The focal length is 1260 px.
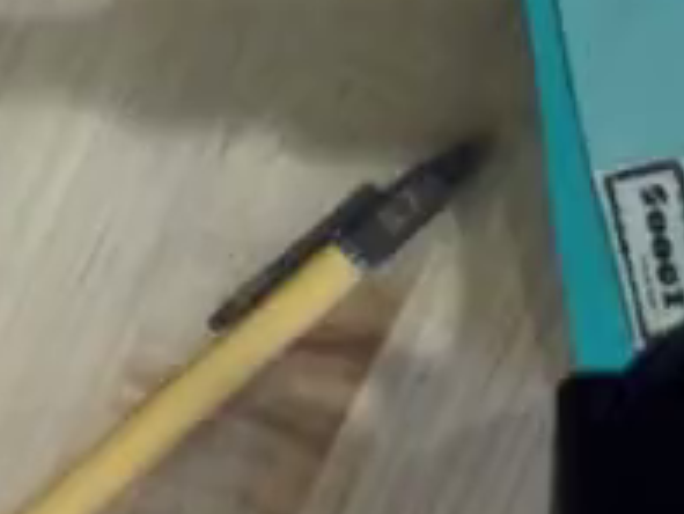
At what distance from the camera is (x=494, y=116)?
10.33 inches

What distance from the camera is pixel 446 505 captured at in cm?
26.8

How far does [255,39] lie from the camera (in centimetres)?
26.4

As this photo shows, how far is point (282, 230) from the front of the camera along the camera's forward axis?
266 millimetres

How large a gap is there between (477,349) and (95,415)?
79 mm

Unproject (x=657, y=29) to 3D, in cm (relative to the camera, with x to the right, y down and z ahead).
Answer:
(5.7, -4.1, 22.2)

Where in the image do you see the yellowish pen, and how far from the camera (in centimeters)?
(171, 421), 26.1 centimeters

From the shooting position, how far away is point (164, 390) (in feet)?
0.86

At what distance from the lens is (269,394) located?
0.27 metres

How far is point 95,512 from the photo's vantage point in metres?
0.27

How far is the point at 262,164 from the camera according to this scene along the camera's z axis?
0.870ft

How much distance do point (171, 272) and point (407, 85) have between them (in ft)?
0.20

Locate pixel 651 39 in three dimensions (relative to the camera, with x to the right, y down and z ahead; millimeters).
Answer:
(56, -39, 223)

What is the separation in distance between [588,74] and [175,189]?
0.291ft

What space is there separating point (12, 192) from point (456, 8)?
98mm
